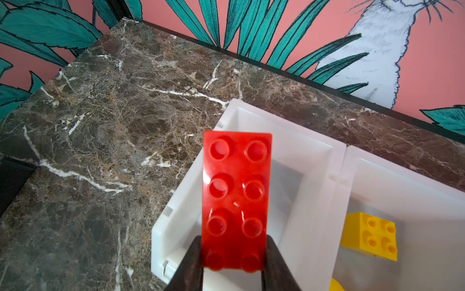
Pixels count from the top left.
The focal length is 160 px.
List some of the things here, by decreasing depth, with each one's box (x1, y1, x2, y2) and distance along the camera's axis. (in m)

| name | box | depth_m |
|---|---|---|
| white plastic bin | [151, 99, 346, 291] | 0.194 |
| yellow toy brick | [340, 212, 397, 261] | 0.153 |

